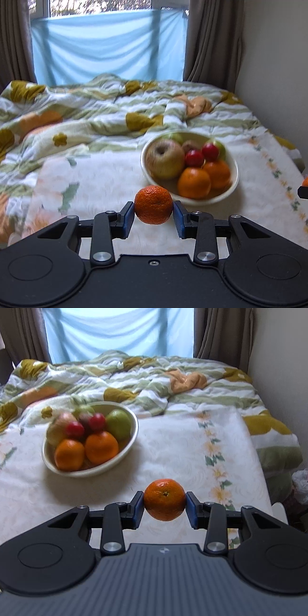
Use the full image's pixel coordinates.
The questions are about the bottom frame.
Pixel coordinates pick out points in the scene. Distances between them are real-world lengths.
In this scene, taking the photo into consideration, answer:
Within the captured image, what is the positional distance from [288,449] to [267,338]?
2.587 feet

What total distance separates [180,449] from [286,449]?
0.363m

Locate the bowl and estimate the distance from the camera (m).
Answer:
(132, 440), 0.283 m

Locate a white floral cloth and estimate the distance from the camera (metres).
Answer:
[185, 455], 0.303 metres

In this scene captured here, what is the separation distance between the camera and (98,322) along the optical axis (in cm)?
103.6

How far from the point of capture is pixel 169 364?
0.915m

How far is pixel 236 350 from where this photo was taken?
39.93 inches

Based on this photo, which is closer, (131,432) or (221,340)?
(131,432)

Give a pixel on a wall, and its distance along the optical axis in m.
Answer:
(303, 379), 0.499 m

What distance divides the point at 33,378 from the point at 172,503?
3.775 feet

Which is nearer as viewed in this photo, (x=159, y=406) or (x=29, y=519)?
(x=29, y=519)

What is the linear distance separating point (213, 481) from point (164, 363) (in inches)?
36.33

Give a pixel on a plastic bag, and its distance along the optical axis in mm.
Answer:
(306,483), 502 mm

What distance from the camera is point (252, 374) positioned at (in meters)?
0.984

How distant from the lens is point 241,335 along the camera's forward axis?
35.84 inches

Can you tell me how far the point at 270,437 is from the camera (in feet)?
1.440

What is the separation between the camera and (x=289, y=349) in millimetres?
530

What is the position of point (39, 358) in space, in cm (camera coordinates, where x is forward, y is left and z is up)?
(107.2, 99.7, 86.5)

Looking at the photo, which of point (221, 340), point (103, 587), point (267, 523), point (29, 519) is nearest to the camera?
point (103, 587)

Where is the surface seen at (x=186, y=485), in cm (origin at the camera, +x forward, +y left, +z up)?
(26.5, -4.9, -3.6)

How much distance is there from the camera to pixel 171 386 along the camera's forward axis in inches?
29.26
